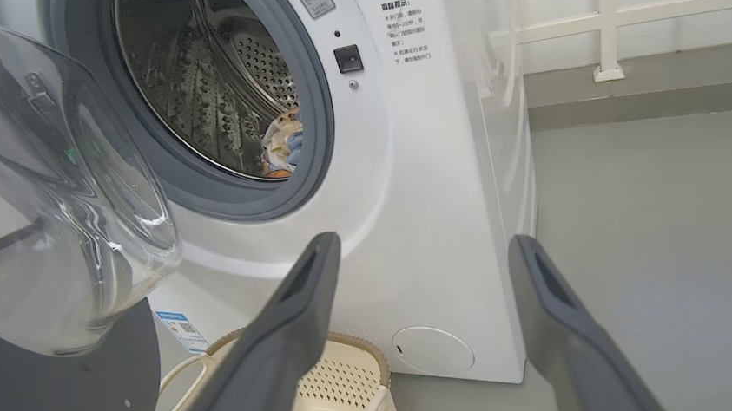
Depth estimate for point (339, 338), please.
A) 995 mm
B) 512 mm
B
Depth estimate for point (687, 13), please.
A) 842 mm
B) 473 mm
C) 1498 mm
A
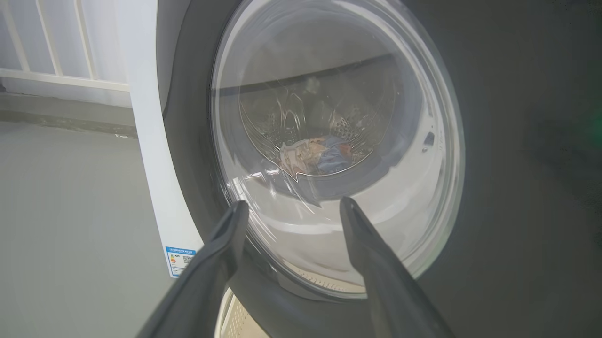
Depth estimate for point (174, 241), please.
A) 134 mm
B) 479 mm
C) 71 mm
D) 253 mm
B
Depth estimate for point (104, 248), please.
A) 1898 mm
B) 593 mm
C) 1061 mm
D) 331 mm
B
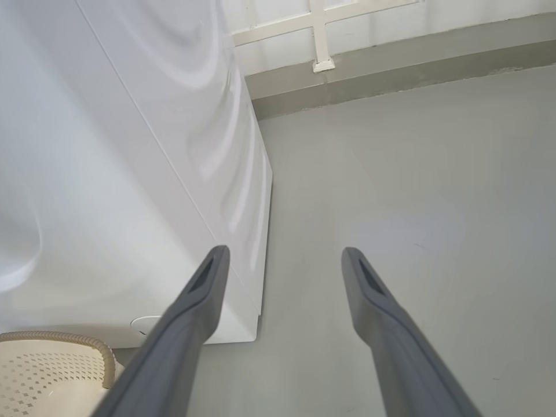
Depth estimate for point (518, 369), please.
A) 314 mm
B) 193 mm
A
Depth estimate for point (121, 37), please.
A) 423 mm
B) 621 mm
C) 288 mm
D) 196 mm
D
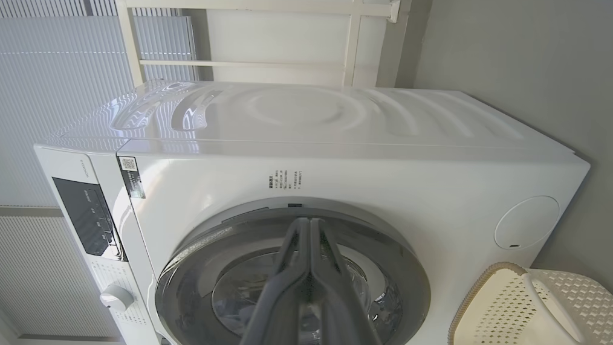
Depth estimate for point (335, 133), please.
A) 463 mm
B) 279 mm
A
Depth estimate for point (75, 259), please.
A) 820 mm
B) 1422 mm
B
